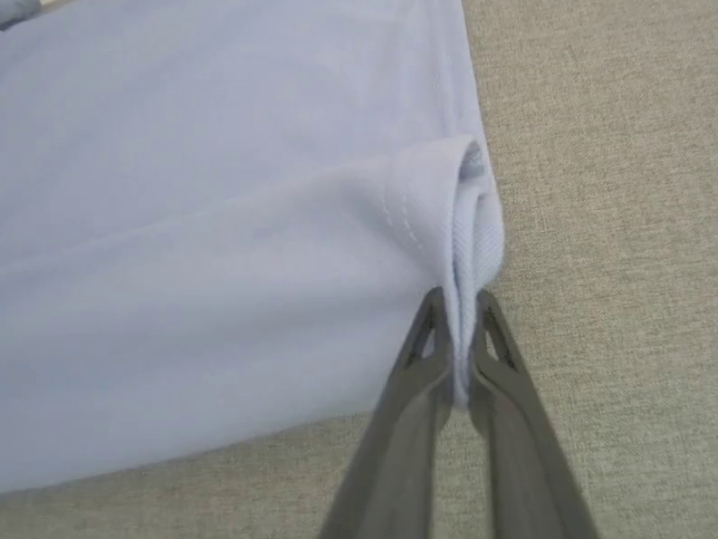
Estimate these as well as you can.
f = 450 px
The distance between the lens and the spot at pixel (x=683, y=96) is 152 mm.
Measured in 3D, the distance from the spot at pixel (x=536, y=63) to the spot at pixel (x=385, y=61) is 68 mm.
The distance between the lens and the spot at pixel (x=329, y=452) is 158 mm.
Depth-wise, of the spot at pixel (x=705, y=420) and the spot at pixel (x=385, y=61), the nearer is the spot at pixel (x=705, y=420).
When the spot at pixel (x=536, y=63) and the spot at pixel (x=302, y=37) are compared by distance to the camera, the closer is the spot at pixel (x=536, y=63).
